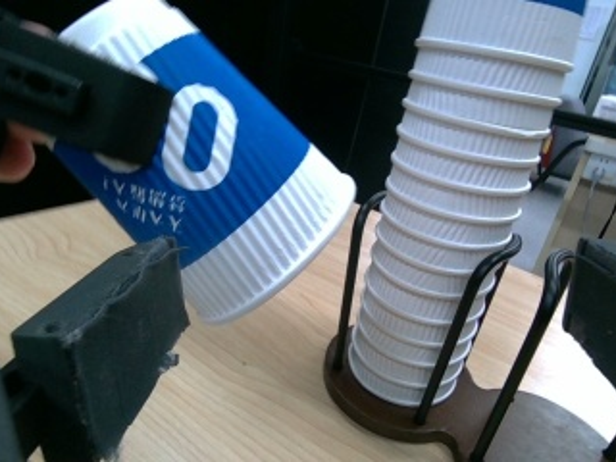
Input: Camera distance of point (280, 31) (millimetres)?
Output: 1387 millimeters
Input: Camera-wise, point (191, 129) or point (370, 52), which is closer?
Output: point (191, 129)
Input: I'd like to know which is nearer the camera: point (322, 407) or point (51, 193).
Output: point (322, 407)
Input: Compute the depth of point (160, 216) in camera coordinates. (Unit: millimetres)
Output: 127 millimeters
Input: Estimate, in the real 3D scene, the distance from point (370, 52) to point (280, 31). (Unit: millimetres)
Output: 315 millimeters
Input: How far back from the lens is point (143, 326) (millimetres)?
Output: 74 millimeters
